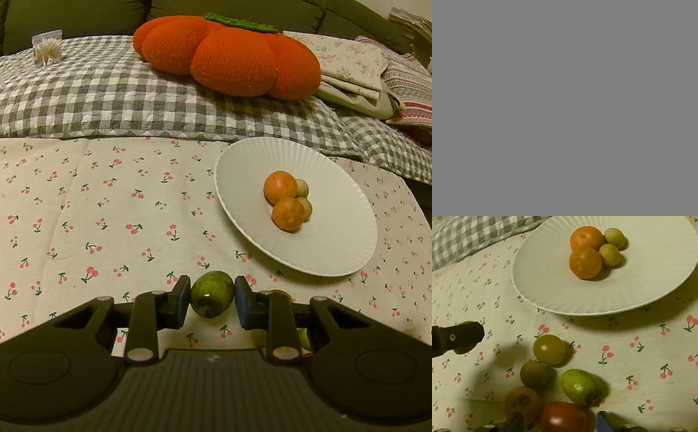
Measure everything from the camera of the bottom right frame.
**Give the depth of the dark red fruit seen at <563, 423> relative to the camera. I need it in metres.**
Roughly 0.145 metres from the viewpoint.

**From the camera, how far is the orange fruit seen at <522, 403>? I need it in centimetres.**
Roughly 16.9 centimetres from the viewpoint.

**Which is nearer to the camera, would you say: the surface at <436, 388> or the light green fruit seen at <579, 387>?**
The light green fruit seen at <579, 387> is closer.

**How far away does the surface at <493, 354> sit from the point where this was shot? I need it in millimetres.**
Roughly 246 millimetres.

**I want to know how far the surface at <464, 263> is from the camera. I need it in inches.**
It's 16.4 inches away.

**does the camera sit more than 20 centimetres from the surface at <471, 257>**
yes

